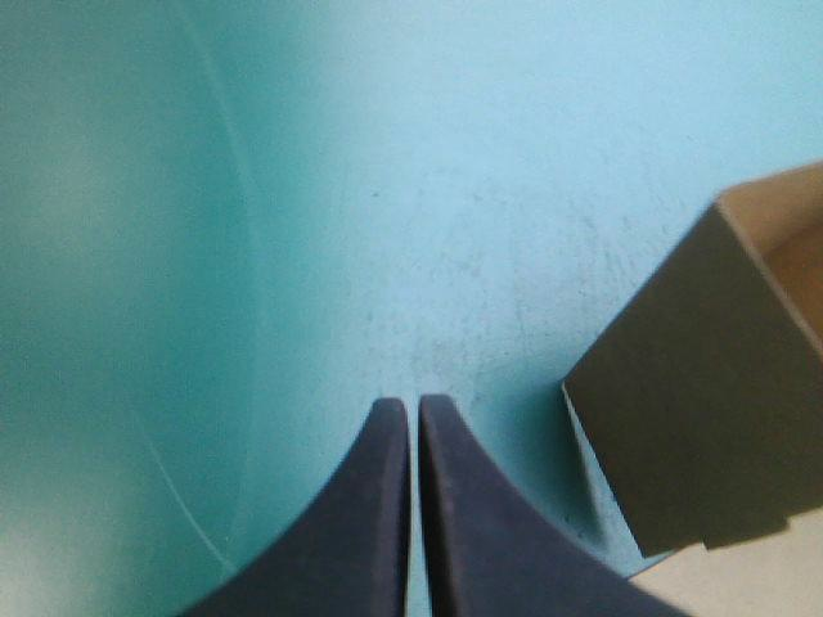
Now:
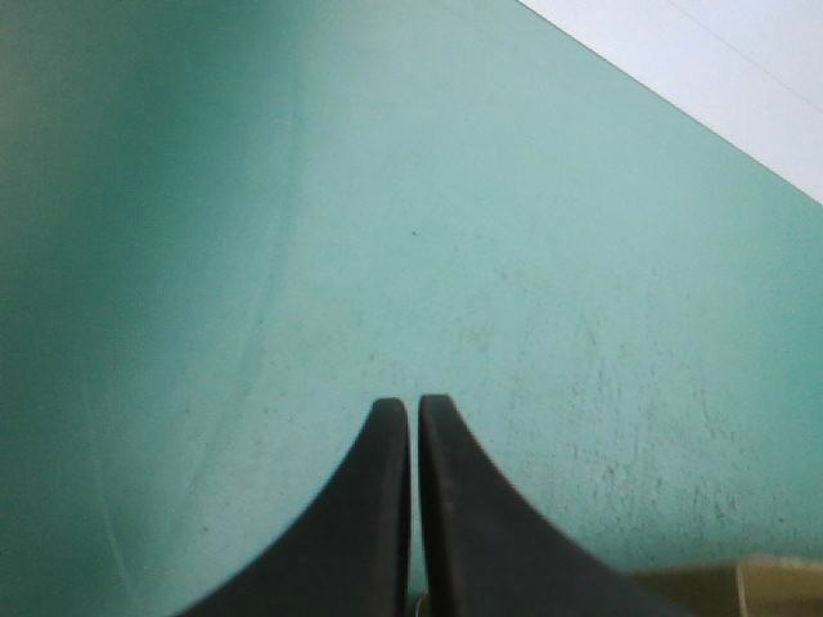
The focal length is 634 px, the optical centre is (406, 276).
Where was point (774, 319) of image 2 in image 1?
[802, 124]
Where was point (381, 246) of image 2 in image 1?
[349, 217]
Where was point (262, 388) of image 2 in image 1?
[278, 377]
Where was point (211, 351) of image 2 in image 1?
[226, 362]
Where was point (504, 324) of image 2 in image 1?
[491, 242]
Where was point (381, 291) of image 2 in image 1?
[361, 257]
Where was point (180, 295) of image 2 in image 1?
[186, 325]
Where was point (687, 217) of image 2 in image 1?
[670, 59]
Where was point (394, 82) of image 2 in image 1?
[319, 60]
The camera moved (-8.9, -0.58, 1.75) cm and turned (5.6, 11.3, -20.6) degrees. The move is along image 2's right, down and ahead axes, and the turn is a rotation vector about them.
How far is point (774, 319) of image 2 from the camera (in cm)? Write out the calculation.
Match in image 1: (802, 124)
Lens distortion: small
Without the rotation = (802, 124) rotated by (-5.6, -11.3, 20.6) degrees = (659, 310)
Shift in x = 659 - 774 = -115 px
Pixels from centre = 659 - 406 = 253 px
Depth = (focal length * move right - pixels from centre * move ahead) / shift = (634 * (-8.9) - 253 * 1.75) / (-115) = (-5642.6 - 442.75) / (-115) = -6085.35 / (-115) = 52.9 cm
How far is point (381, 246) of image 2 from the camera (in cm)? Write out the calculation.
Match in image 1: (349, 217)
Lens distortion: small
Without the rotation = (349, 217) rotated by (-5.6, -11.3, 20.6) degrees = (237, 238)
Shift in x = 237 - 381 = -144 px
Pixels from centre = 237 - 406 = -169 px
Depth = (focal length * move right - pixels from centre * move ahead) / shift = (634 * (-8.9) - (-169) * 1.75) / (-144) = (-5642.6 - (-295.75)) / (-144) = -5346.85 / (-144) = 37.1 cm
